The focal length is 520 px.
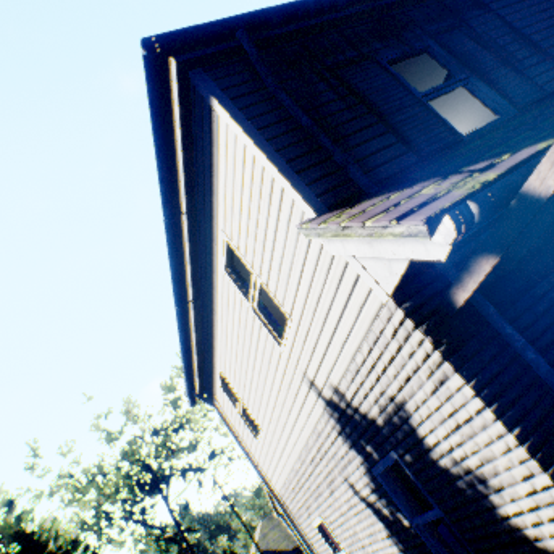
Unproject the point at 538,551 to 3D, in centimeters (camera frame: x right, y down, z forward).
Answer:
(222, 231, 429)

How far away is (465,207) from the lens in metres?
3.04

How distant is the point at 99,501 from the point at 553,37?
48774mm

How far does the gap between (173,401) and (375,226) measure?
151ft

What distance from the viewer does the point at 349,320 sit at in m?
5.20

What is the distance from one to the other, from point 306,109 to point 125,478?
45990 millimetres

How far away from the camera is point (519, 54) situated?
6486mm

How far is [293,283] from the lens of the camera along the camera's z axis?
5952 mm

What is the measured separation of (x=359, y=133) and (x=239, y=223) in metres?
1.93

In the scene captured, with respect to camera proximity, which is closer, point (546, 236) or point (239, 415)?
point (546, 236)

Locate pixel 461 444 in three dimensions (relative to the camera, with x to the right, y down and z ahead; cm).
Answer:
(164, 148, 452)

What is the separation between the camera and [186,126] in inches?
243

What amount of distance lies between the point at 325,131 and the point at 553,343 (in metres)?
3.01

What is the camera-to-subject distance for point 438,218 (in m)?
3.24

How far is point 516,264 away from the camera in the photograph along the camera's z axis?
4.37m

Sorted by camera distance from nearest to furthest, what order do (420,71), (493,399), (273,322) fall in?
(493,399), (273,322), (420,71)

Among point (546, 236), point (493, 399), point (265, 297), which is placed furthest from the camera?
point (265, 297)

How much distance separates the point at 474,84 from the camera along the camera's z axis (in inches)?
239

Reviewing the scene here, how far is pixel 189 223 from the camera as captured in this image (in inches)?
307

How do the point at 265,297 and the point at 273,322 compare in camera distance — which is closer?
the point at 273,322

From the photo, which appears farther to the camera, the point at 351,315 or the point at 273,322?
the point at 273,322

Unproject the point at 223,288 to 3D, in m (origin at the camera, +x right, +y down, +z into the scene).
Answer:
(-0.79, 0.15, 8.35)

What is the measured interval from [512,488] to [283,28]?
5.29 m
